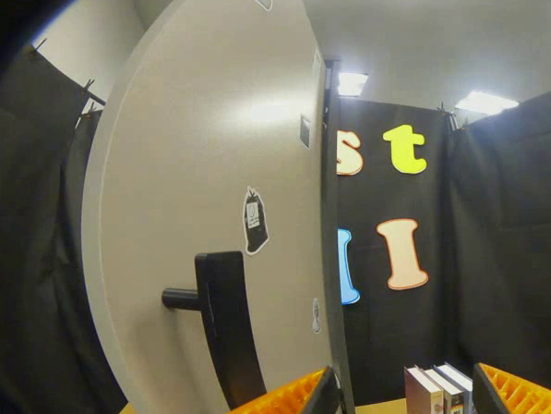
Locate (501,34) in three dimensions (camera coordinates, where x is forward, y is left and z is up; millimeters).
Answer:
(1576, -1533, 1734)

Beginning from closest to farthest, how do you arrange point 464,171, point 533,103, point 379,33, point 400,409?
point 400,409 < point 533,103 < point 464,171 < point 379,33

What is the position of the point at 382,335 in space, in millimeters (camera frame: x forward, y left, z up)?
(966, -362, -544)

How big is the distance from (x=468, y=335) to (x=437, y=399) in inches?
25.80

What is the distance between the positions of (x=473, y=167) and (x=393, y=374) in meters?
1.004

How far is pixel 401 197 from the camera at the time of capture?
1092 millimetres

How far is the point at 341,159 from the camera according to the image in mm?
1139

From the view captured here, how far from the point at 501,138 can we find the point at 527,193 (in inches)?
11.76

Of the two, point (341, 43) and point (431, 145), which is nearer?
point (431, 145)

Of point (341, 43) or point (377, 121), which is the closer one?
point (377, 121)

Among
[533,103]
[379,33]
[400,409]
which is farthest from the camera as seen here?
[379,33]

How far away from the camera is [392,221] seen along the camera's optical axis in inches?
42.05

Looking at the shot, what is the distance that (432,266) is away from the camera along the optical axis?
3.327 feet

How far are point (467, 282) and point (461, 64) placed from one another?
94.74 inches

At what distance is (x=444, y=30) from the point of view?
178.7 cm

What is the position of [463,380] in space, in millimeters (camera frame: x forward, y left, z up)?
(417, -337, -398)

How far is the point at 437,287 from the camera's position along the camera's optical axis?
99.6 cm

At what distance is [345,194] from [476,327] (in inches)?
30.56

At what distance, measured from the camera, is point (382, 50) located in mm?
2224

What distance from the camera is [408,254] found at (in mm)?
1031

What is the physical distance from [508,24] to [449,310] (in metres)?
2.433

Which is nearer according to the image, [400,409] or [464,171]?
[400,409]

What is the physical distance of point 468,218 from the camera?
98.7 centimetres
